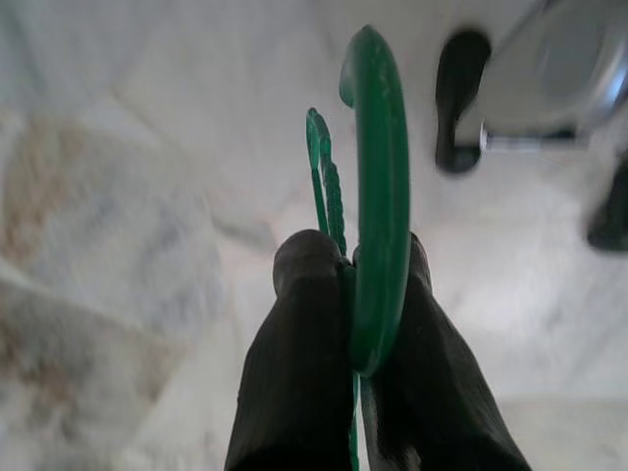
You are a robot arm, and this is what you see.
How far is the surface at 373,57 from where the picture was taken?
about 2.5 in
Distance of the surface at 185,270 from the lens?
about 26.6 in
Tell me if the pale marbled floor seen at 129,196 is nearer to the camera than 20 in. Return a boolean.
false
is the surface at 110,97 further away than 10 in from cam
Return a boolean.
true
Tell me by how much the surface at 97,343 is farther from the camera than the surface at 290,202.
about 5.4 in
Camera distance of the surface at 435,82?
about 21.4 in
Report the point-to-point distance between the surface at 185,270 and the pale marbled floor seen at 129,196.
about 6.0 in
